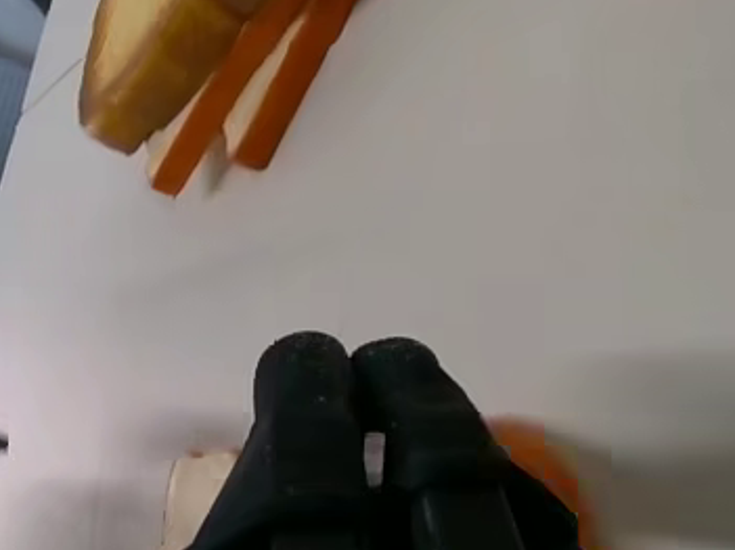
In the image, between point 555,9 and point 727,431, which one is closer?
point 727,431

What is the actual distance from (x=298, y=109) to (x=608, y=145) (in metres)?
0.124

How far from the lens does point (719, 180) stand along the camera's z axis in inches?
5.44

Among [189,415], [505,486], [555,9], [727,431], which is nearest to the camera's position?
[505,486]

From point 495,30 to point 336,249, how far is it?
0.066 meters

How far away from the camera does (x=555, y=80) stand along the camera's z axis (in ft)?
0.571

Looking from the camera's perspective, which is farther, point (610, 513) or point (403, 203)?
point (403, 203)

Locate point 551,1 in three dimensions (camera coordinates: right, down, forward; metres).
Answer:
(0.038, -0.057, 0.182)

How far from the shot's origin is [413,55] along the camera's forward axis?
0.217 metres

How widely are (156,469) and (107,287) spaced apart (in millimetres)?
117

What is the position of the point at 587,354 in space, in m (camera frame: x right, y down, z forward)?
(0.037, 0.014, 0.145)

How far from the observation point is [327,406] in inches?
3.17

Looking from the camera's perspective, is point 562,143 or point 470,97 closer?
point 562,143

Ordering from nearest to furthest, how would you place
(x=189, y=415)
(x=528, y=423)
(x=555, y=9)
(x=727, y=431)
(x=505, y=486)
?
(x=505, y=486) → (x=727, y=431) → (x=528, y=423) → (x=555, y=9) → (x=189, y=415)

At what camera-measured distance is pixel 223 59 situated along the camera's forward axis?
0.837ft

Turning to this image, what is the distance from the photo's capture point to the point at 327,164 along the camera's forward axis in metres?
0.235

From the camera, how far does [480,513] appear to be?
0.067 m

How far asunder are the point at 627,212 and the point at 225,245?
153 millimetres

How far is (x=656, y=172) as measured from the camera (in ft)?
0.483

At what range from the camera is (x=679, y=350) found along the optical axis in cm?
13.2

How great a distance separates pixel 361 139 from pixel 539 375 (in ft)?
0.318

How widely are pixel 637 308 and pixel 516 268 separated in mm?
30

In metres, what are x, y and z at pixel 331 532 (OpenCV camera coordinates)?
(-0.003, 0.020, 0.064)
